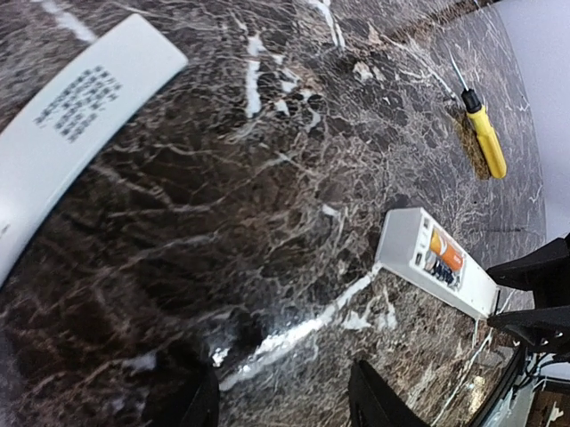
Question: Determine whether point (x=322, y=145) or point (x=109, y=281) is closer to the camera.
Answer: Point (x=109, y=281) is the nearer one.

Question: From where the camera sits, does point (x=522, y=189) lie nearer than point (x=98, y=162)?
Answer: no

Question: Where along the depth axis is point (x=300, y=253), counting from the camera?
Answer: Close to 122 mm.

Question: Estimate the camera's range to point (x=94, y=403).
Answer: Approximately 75 mm.

Question: please estimate depth for point (x=28, y=95)
Answer: Approximately 69 mm.

